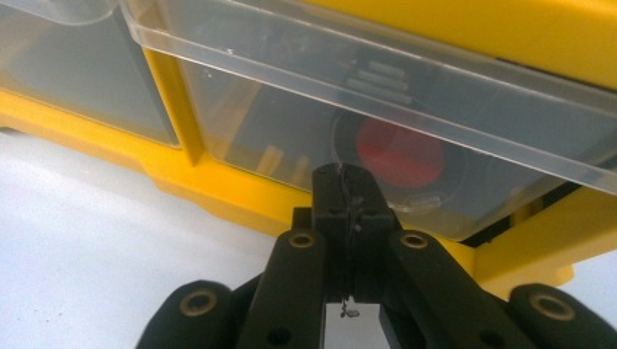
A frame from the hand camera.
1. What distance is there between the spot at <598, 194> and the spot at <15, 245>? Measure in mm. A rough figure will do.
The straight-line distance between the spot at <598, 194> and the spot at <15, 245> is 205 millimeters.
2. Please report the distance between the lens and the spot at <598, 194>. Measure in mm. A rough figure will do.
Seen from the camera, the spot at <598, 194> lies at a depth of 75 millimeters.
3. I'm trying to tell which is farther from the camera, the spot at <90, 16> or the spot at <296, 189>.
Of the spot at <90, 16> and the spot at <296, 189>, the one sitting further away is the spot at <296, 189>.
